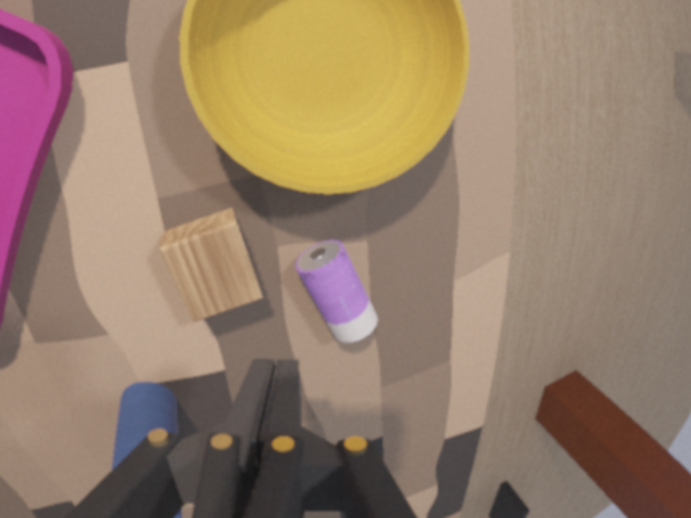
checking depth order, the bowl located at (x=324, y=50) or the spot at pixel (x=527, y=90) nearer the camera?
The bowl located at (x=324, y=50).

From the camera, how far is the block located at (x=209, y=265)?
About 17.2 cm.

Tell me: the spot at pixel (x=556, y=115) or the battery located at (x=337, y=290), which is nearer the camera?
The battery located at (x=337, y=290).

